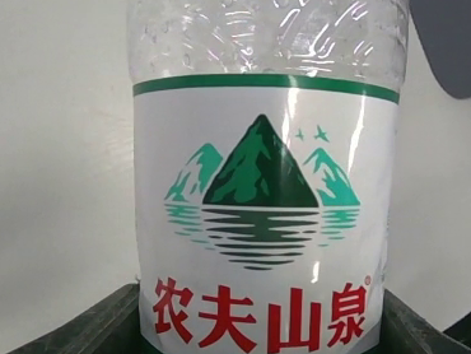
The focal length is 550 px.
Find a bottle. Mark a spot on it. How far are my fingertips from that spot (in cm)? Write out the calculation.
Where the fingertips would meet: at (261, 295), depth ≈ 14.9 cm
Bottle: at (269, 12), depth ≈ 9.9 cm
Forward = object depth - fingertip depth = 9.9 - 14.9 = -5.0 cm
Right of the fingertips ≈ 0.3 cm
Down from the fingertips ≈ -5.7 cm
Straight-line distance = √(forward² + right² + down²) = √((-5.0)² + 0.3² + (-5.7)²) = 7.6 cm
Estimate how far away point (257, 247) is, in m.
0.100
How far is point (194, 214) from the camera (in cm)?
10.1
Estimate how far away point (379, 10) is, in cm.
10.6
